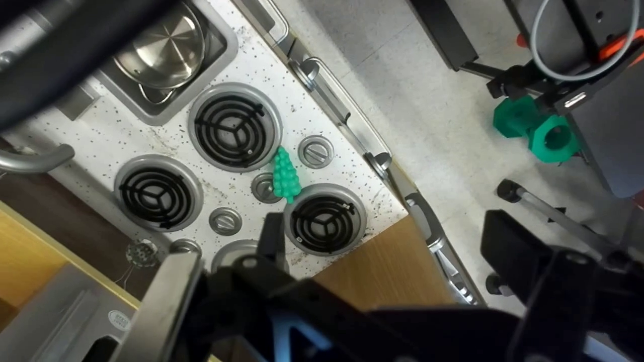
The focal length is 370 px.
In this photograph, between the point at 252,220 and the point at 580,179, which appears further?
the point at 580,179

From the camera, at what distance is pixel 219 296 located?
0.349 feet

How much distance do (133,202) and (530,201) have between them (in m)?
1.124

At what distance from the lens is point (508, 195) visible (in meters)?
1.178

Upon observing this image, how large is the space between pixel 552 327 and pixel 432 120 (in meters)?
1.109

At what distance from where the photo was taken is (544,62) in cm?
36.5

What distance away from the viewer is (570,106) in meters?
0.356

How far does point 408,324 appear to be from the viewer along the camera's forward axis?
0.091 meters

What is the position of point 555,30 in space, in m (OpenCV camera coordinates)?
(0.224, -0.144, 0.353)

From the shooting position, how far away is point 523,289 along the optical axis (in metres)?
0.130

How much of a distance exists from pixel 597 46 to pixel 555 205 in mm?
1053

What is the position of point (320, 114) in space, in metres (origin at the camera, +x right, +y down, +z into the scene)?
(-0.001, -0.095, 0.524)

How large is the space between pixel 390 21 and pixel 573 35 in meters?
0.718

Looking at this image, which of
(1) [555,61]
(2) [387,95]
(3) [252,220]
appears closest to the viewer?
(1) [555,61]

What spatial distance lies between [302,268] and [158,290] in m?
0.550

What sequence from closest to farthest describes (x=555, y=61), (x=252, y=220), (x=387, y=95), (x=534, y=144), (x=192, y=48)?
1. (x=555, y=61)
2. (x=192, y=48)
3. (x=252, y=220)
4. (x=534, y=144)
5. (x=387, y=95)

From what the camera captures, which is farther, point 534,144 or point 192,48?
point 534,144

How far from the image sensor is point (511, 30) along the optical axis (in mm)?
1015

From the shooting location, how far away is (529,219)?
1.269 meters

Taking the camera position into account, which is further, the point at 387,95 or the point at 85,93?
the point at 387,95

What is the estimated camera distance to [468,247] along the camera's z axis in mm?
1317

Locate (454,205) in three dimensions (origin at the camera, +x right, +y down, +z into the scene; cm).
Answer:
(44.8, 8.0, 124.6)

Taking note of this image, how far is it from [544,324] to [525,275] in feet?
0.183
